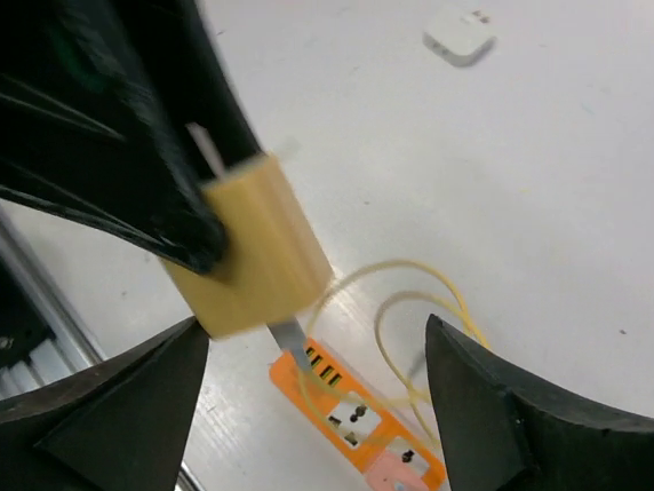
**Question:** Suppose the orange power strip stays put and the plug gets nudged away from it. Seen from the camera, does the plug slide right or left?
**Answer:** left

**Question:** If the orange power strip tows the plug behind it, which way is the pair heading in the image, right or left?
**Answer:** right

